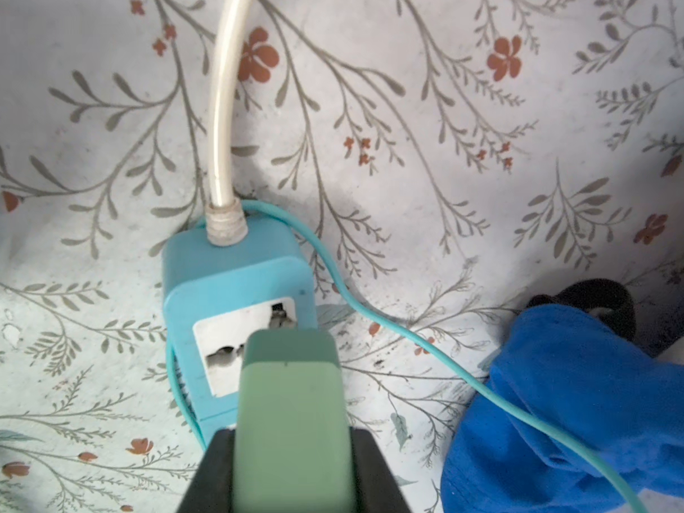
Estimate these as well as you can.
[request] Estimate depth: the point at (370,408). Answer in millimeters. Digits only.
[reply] 219
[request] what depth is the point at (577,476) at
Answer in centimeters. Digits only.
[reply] 20.9
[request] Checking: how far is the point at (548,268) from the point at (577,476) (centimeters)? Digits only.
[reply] 9.7
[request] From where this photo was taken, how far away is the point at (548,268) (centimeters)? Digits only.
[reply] 20.4
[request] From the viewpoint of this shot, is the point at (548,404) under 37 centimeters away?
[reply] Yes.
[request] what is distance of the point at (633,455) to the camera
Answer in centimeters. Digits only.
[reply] 15.4
